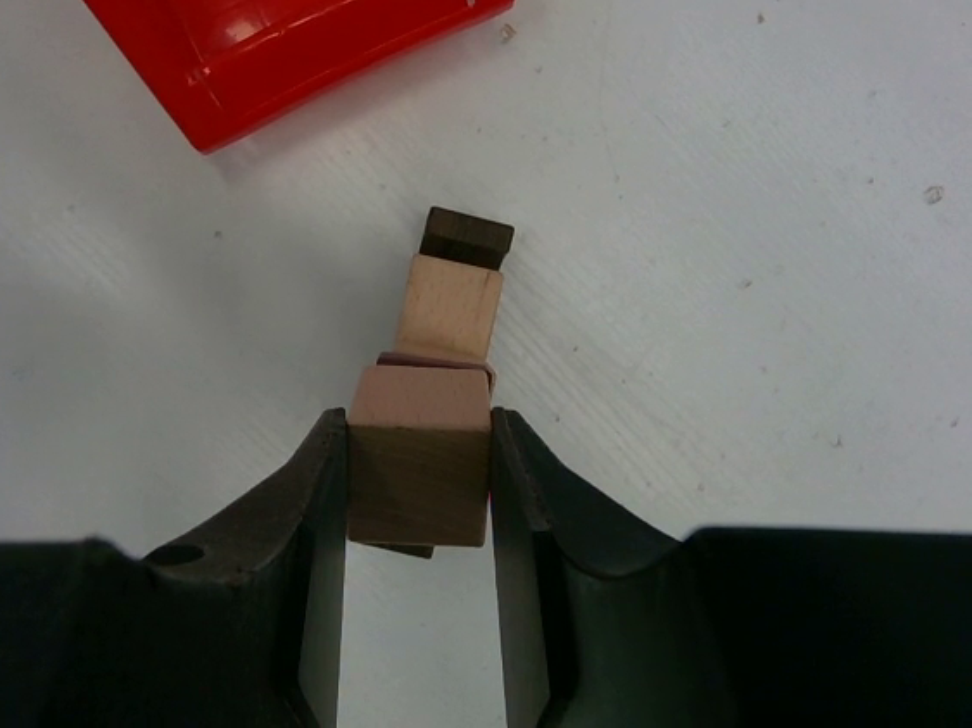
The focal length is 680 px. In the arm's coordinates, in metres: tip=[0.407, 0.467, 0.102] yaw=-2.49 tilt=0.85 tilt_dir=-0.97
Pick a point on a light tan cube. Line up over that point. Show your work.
Light tan cube: at (420, 456)
Spot straight below the gripper: (427, 406)
Error right in the picture: about -0.003 m
Error up in the picture: about -0.007 m
Picture right, in the arm's axes = (cos(yaw), sin(yaw)) = (cos(-2.49), sin(-2.49)) = (-0.795, -0.606)
Picture up, in the arm's axes = (-sin(yaw), cos(yaw)) = (0.606, -0.795)
Move = error right * picture right + error up * picture up = -0.003 * (-0.795, -0.606) + (-0.007) * (0.606, -0.795) = (-0.002, 0.007) m
New position = tip + move = (0.407, 0.467) + (-0.002, 0.007) = (0.405, 0.474) m
Distance to move = sqrt((-0.002)^2 + 0.007^2) = 0.007 m
Lined up before moving (within 0.02 m)? 0.007 < 0.02, so yes
